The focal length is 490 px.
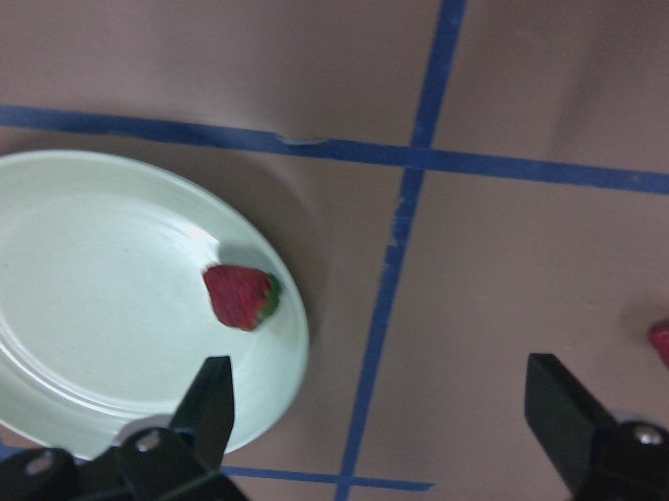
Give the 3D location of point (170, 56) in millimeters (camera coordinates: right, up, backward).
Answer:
(-70, 78, -198)

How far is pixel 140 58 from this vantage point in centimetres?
19.8

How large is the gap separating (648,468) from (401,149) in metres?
0.155

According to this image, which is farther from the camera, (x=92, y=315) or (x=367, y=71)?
(x=92, y=315)

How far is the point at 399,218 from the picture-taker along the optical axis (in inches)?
9.19

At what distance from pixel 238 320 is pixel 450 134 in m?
0.129

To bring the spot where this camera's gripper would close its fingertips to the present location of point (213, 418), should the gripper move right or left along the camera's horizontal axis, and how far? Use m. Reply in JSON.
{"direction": "left", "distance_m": 0.044}

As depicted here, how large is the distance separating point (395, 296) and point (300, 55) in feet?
0.418

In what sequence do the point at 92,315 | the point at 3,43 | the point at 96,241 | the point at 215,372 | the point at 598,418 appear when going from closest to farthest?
1. the point at 598,418
2. the point at 215,372
3. the point at 3,43
4. the point at 96,241
5. the point at 92,315

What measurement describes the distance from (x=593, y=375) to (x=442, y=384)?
0.087m

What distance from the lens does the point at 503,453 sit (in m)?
0.320

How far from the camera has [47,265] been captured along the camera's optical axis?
0.798ft

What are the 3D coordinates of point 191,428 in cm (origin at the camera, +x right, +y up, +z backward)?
(-3.3, -4.0, -10.8)

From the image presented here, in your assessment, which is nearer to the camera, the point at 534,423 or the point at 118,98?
the point at 534,423

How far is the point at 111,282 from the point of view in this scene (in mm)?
249

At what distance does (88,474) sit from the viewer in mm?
97

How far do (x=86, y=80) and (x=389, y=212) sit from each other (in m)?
0.142

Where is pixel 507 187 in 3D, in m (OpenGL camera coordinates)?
(0.076, 0.028, -0.224)

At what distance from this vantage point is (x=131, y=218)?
228mm

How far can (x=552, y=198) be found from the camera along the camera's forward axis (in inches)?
8.94

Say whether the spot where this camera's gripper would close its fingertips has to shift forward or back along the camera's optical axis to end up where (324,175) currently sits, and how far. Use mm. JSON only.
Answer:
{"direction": "forward", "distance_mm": 63}

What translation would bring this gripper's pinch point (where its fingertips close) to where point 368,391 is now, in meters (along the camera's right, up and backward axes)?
(0.004, -0.047, -0.134)

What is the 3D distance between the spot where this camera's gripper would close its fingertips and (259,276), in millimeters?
87

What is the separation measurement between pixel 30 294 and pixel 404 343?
0.199m

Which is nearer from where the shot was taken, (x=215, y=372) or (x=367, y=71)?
(x=215, y=372)

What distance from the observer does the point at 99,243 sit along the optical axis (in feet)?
0.776

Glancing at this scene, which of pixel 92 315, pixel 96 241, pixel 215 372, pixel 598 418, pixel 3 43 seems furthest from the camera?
pixel 92 315
